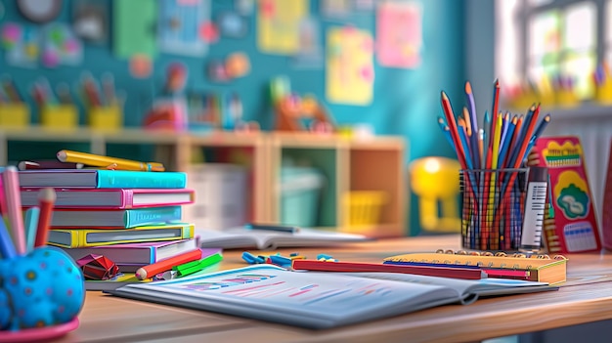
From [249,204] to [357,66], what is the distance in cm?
119

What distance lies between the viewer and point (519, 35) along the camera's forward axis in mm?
4648

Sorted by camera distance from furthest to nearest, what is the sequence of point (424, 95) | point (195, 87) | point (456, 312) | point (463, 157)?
point (424, 95), point (195, 87), point (463, 157), point (456, 312)

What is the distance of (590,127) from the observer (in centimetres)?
302

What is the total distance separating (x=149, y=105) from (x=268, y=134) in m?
0.58

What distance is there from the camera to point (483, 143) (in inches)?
45.0

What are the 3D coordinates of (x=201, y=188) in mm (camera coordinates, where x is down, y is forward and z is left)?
(73, 3518, 459)

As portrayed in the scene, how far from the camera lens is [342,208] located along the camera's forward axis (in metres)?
3.97

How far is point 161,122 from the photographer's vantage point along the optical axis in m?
3.59

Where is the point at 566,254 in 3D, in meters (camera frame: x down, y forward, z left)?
(0.13, 1.21, -0.39)

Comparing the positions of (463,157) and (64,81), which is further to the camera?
(64,81)

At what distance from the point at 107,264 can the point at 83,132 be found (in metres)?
2.50

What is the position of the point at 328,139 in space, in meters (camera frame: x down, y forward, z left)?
(-0.16, 3.90, -0.11)

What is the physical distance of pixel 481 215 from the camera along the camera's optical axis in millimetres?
1127

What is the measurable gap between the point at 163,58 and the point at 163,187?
295 centimetres

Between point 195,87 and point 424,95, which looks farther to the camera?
point 424,95

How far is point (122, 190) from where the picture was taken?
873mm

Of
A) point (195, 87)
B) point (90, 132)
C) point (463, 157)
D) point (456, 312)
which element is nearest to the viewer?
point (456, 312)

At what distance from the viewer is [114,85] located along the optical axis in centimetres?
368

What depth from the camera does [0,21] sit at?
11.2 feet

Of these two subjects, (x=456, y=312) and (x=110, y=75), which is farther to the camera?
(x=110, y=75)

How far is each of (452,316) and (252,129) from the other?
130 inches

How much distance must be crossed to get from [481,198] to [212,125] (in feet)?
8.96
